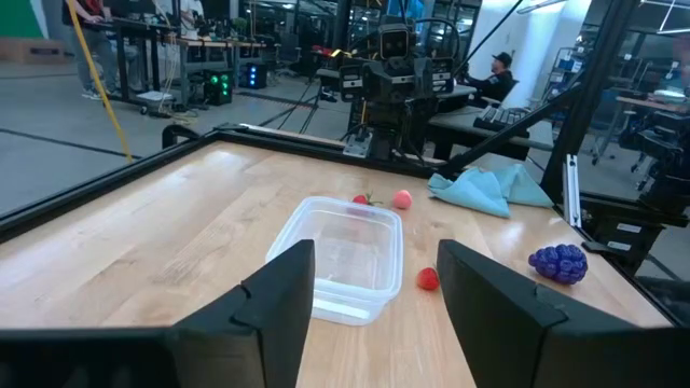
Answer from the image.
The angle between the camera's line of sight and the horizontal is 24 degrees.
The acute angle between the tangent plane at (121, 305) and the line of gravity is 90 degrees.
